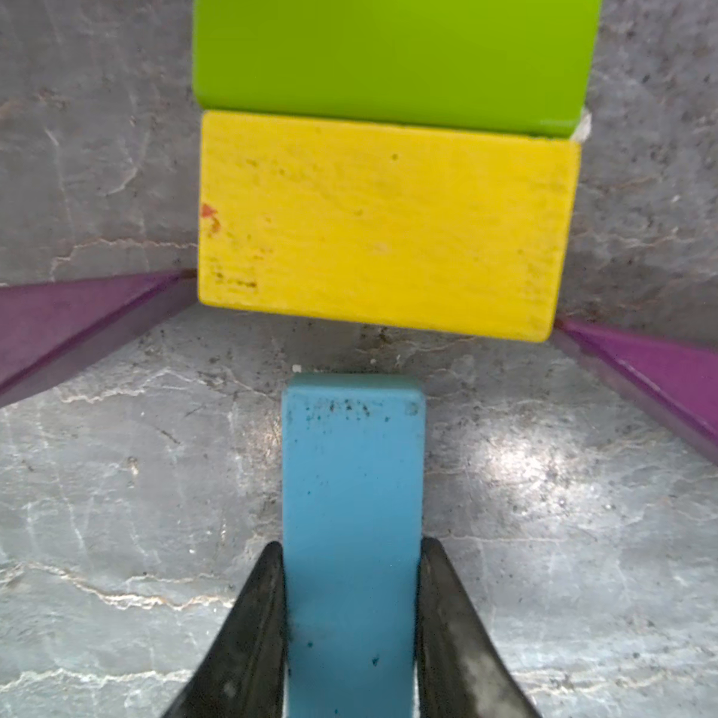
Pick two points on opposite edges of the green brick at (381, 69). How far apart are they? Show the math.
True size ≈ 6.0 cm
Edges: (192, 69), (589, 69)
Apparent size = 589 − 192 = 397 px
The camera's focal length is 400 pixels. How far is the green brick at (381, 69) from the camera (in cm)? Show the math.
Depth = focal length × true size / apparent size = 400 × 6.0 / 397 = 6.0 cm
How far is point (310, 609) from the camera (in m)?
0.084
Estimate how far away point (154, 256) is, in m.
0.097
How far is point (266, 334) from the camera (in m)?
0.098
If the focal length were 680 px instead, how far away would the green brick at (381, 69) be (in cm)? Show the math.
Depth = focal length × true size / apparent size = 680 × 6.0 / 397 = 10.3 cm
